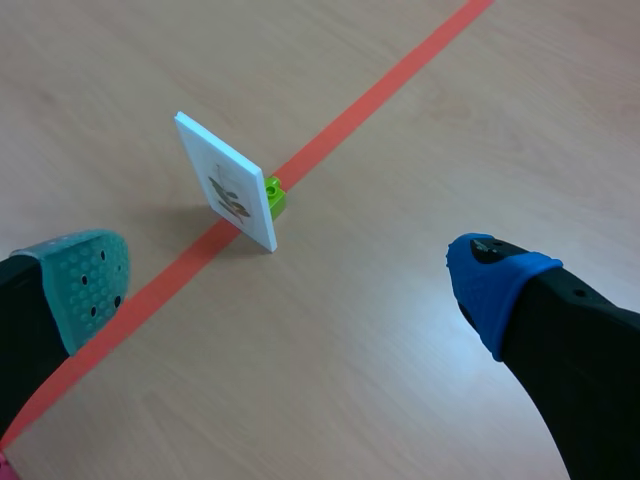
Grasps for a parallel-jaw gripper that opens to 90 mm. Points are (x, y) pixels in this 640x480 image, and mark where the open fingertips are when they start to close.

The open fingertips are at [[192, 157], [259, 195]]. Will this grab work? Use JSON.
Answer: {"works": false, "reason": "too_narrow"}

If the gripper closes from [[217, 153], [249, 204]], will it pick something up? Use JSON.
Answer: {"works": false, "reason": "too_narrow"}

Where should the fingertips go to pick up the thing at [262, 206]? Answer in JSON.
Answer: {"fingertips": [[173, 151], [282, 199]]}

